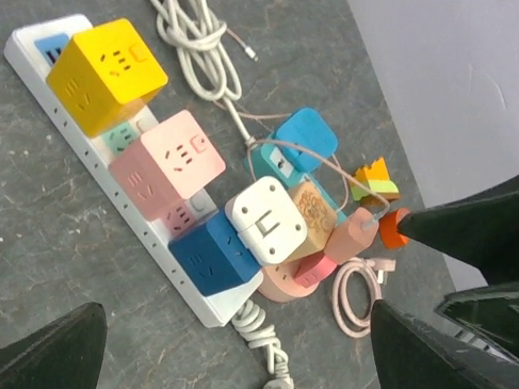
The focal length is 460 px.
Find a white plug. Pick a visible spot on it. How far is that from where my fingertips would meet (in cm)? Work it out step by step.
Where the fingertips would meet: pixel (235, 309), depth ≈ 14.9 cm
White plug: pixel (261, 210), depth ≈ 37.3 cm
Ahead = object depth − fingertip depth = 37.3 − 14.9 = 22.4 cm
Right of the fingertips ≈ 1.8 cm
Down from the fingertips ≈ -5.2 cm
Straight-line distance = √(ahead² + right² + down²) = √(22.4² + 1.8² + (-5.2)²) = 23.1 cm
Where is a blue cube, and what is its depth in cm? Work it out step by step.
Pixel: (220, 265)
Edge pixels: (193, 227), (235, 287)
Size in the image = √((235 − 193)² + (287 − 227)²) = 73 px
Real size ≈ 5.9 cm
Depth = focal length × real size / size in the image = 460 × 5.9 / 73 = 37.2 cm
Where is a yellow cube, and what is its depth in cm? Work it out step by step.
Pixel: (107, 77)
Edge pixels: (63, 104), (145, 45)
Size in the image = √((145 − 63)² + (104 − 45)²) = 101 px
Real size ≈ 8.0 cm
Depth = focal length × real size / size in the image = 460 × 8.0 / 101 = 36.4 cm
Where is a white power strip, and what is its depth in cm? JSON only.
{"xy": [213, 308], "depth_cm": 41.5}
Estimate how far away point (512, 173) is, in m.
0.754
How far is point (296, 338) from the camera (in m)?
0.518
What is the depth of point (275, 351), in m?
0.464
